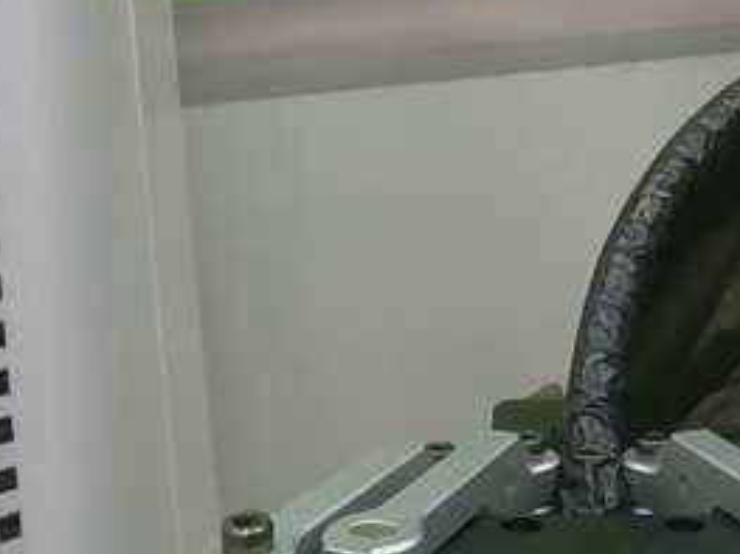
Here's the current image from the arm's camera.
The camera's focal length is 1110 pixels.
How far away does the surface at column 57, row 226 sit from the point where this was shot? Round it. Don't use digits.
fourteen inches
How far from the surface at column 57, row 226 is the surface at column 347, row 130? Round it. Don't use digits.
twenty inches
Depth reading at the surface at column 144, row 240? Round it. Don't use digits.
eighteen inches
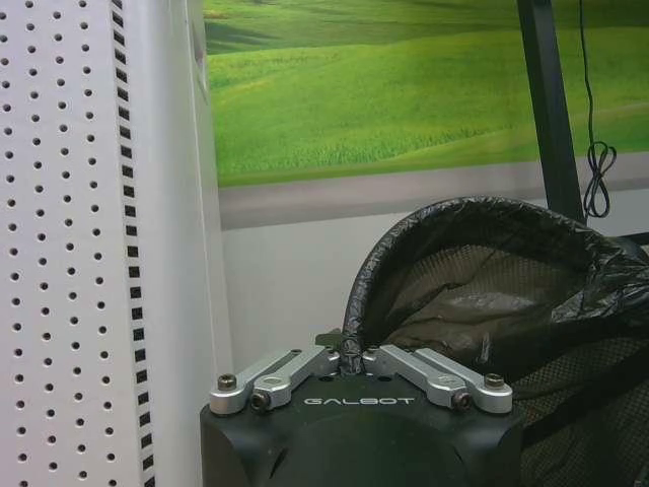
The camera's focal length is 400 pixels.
How far away does the surface at column 120, row 171 sit from the point where this was shot? Round it. Don't use digits.
eleven inches
How far from the surface at column 241, row 154 is the surface at column 532, row 251? Round it. Don't use digits.
twenty-five inches
Depth reading at the surface at column 88, row 20? Round it. Don't use digits.
eleven inches
